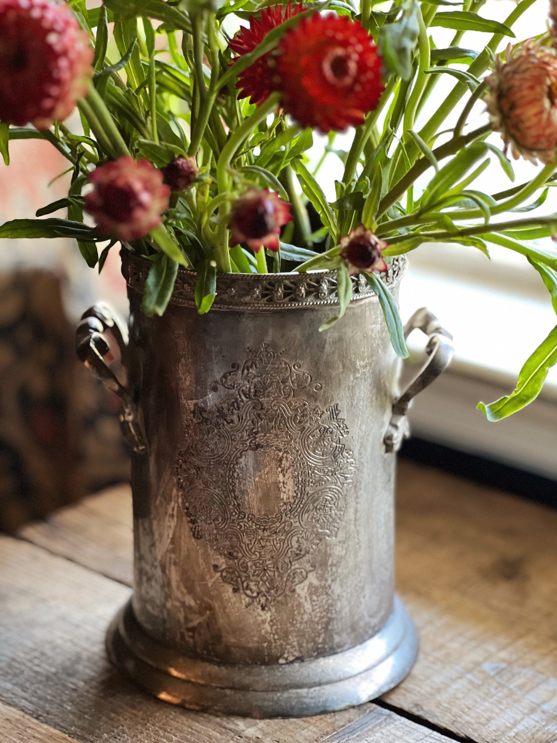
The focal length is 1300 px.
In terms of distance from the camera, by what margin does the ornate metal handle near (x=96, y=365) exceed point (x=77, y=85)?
around 14.1 cm
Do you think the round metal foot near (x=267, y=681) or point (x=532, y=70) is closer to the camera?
point (x=532, y=70)
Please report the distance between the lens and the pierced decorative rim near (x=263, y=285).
around 52.8 cm
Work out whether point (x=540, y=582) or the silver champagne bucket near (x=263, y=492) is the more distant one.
point (x=540, y=582)
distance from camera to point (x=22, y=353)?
around 82.2 cm
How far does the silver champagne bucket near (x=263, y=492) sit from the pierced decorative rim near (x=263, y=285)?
around 9.2 cm
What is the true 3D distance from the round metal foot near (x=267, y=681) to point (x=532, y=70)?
around 29.0 cm
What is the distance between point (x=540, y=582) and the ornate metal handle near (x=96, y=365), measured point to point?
around 28.9 cm
